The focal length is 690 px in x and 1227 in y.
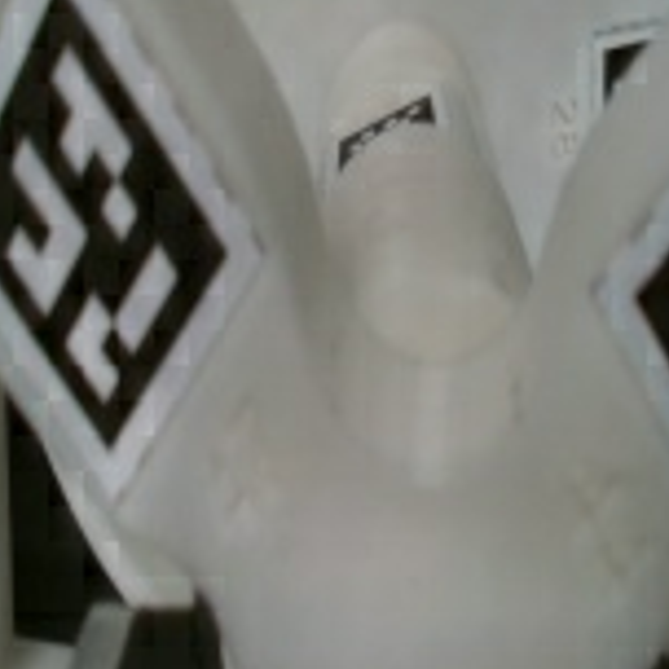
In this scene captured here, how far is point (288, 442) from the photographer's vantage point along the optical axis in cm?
5.9

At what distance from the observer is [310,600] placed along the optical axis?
0.063 m

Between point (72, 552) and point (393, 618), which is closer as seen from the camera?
point (393, 618)

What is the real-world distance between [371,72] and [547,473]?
0.087 meters

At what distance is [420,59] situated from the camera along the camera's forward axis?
0.448ft

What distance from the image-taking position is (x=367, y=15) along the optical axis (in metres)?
0.145

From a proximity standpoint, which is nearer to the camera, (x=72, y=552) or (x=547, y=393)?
(x=547, y=393)

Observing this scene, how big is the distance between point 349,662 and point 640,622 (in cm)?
2.6

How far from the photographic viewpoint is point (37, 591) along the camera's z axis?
214mm

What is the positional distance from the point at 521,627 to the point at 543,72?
0.100 metres

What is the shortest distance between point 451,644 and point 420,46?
0.091m

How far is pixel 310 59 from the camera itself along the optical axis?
0.484 ft

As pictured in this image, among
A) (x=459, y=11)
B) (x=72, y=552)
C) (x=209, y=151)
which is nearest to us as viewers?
(x=209, y=151)

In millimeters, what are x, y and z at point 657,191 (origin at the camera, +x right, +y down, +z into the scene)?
(24, -6, 51)

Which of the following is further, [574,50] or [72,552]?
[72,552]

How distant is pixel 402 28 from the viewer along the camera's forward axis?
0.470 feet

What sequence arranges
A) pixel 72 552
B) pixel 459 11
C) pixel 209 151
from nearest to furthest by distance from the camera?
pixel 209 151
pixel 459 11
pixel 72 552

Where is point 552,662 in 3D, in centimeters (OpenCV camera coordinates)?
(2.0, 1.7, 6.3)

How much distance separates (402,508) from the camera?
2.38 inches

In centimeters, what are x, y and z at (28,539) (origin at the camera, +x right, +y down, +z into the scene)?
(-8.9, 3.3, 21.0)

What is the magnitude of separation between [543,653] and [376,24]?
0.099m

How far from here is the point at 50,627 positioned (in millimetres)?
217

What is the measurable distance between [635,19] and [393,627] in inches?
4.40
